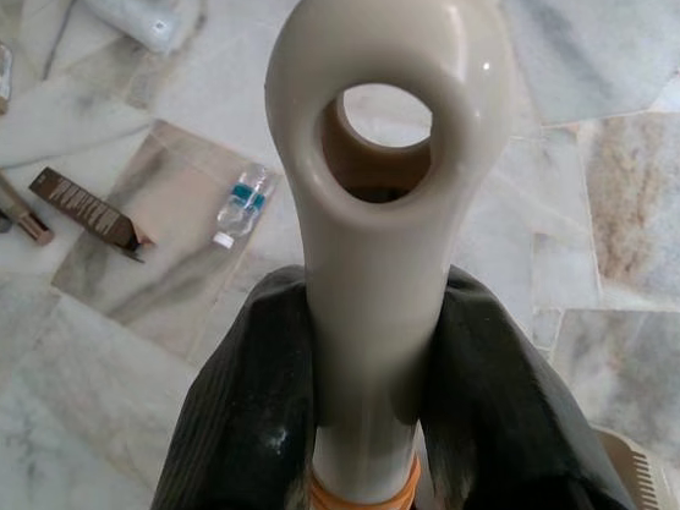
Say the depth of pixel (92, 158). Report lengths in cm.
78.8 cm
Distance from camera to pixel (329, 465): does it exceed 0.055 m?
yes
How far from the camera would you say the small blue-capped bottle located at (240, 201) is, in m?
0.716 m
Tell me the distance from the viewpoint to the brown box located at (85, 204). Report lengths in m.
0.724 m
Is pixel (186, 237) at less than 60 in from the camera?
yes
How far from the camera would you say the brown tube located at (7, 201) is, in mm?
747 mm
